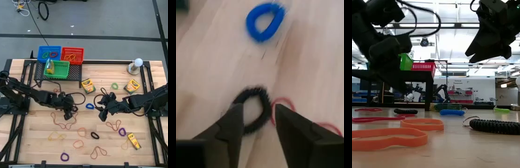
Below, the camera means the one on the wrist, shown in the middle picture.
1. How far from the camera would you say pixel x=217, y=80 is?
156 millimetres
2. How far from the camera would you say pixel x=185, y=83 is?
149 millimetres
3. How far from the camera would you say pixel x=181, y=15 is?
171 millimetres
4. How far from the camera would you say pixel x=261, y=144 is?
147 millimetres
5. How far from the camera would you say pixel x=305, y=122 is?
76 millimetres
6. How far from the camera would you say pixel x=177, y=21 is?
168 millimetres
